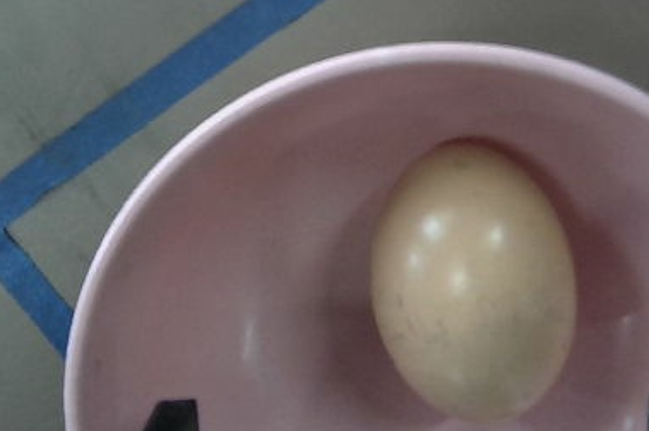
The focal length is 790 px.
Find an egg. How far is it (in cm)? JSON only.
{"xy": [473, 264], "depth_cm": 15.6}
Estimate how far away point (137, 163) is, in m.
0.192
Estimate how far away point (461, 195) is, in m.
0.162
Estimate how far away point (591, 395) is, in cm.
18.2
